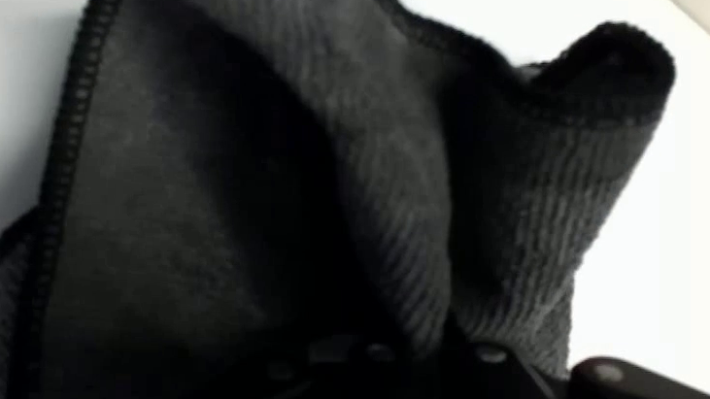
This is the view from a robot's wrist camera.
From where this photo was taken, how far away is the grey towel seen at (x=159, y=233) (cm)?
13
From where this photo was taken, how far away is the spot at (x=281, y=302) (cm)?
14
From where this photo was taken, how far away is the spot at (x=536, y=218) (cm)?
13
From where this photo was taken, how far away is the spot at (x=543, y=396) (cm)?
11
